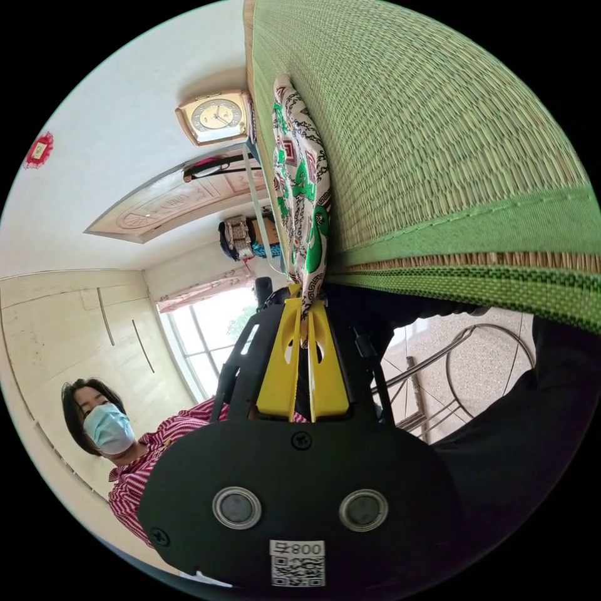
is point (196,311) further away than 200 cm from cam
Yes

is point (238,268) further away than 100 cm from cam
Yes

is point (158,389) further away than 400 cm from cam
No

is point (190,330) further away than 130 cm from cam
Yes

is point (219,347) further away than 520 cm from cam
No

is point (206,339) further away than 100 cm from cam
Yes

